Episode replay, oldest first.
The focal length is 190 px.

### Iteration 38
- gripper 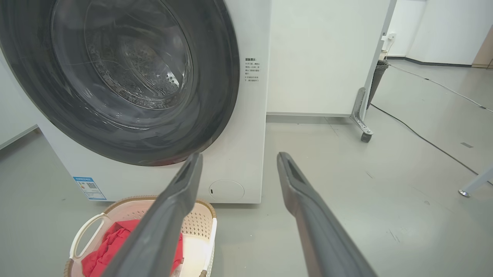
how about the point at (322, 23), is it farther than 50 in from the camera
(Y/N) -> N
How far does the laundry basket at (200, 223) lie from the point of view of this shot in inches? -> 20.6 in
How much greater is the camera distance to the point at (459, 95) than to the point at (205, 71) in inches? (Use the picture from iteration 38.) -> 45.8 in
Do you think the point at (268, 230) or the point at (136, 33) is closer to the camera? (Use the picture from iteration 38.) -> the point at (136, 33)

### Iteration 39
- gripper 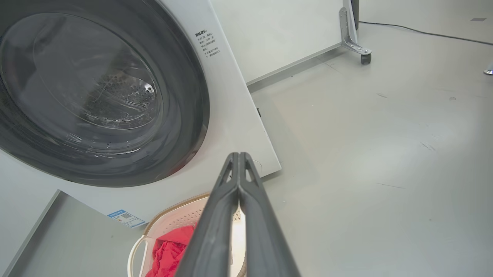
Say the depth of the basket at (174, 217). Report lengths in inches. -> 20.9 in
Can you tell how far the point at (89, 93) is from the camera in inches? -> 16.9 in
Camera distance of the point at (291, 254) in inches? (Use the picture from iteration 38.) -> 20.6 in
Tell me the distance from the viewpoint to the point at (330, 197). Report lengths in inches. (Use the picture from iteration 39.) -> 20.8 in
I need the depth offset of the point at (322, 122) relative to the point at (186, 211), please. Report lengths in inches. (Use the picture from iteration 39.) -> 8.7 in
